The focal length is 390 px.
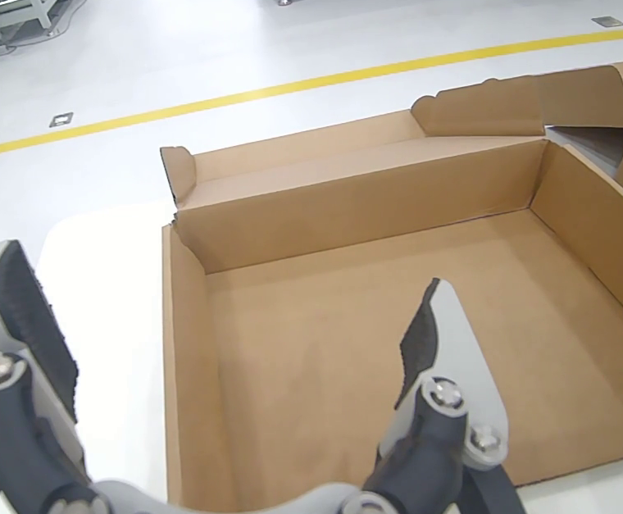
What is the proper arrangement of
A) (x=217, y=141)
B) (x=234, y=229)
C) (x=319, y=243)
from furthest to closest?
1. (x=217, y=141)
2. (x=319, y=243)
3. (x=234, y=229)

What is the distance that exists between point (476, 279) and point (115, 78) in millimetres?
2648

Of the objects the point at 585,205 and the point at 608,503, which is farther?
the point at 585,205

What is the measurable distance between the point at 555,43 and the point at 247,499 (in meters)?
2.68

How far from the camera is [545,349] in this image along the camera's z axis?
0.981ft

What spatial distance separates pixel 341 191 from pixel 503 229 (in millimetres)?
147

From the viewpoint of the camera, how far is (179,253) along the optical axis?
293 mm

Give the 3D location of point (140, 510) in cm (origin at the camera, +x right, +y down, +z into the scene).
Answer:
(-2.7, 4.1, 5.8)

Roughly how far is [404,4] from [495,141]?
2808mm

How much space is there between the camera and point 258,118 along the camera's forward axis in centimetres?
188.6

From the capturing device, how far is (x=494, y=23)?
7.922 feet

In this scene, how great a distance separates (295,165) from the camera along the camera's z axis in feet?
1.52

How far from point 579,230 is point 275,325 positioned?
24.7cm

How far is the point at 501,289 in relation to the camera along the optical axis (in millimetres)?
333

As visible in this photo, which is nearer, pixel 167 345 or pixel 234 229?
pixel 167 345

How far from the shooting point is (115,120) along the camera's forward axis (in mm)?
1949

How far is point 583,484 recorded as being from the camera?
0.809 feet

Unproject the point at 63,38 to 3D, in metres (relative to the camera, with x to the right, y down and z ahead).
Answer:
(-1.993, -1.808, 2.830)

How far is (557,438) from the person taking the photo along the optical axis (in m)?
0.26

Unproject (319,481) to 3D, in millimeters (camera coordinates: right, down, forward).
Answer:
(5, 136, 240)

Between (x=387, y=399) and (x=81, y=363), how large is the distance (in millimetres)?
238

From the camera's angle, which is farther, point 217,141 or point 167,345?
point 217,141

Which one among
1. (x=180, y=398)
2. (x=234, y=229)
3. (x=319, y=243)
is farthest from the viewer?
(x=319, y=243)
